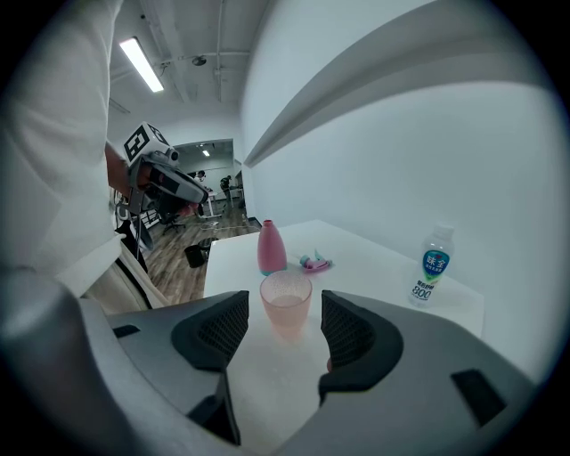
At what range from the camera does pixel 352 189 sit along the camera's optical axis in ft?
1.938

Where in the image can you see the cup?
(286, 303)

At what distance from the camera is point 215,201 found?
4.646 meters

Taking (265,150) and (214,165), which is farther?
(214,165)

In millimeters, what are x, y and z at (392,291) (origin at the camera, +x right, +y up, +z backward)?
(263, -154, -252)

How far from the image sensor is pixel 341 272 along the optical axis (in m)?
0.352

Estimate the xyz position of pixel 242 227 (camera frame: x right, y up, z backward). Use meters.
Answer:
(-0.957, 0.001, -3.184)

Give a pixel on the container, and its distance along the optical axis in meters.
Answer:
(270, 248), 0.346 meters

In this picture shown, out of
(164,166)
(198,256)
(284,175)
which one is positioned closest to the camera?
(164,166)

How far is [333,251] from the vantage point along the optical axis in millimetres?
457

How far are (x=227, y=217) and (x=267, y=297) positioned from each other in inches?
166.54

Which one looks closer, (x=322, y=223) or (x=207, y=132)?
(x=322, y=223)

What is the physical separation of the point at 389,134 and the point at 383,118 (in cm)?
7.0

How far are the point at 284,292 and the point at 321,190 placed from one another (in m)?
0.724

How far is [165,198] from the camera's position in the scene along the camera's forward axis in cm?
22.1

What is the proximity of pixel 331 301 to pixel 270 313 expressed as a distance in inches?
5.53

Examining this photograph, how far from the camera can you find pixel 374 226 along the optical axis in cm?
50.9

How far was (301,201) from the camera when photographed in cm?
109.6

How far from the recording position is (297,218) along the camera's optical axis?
3.941 ft

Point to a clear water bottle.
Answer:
[434,263]
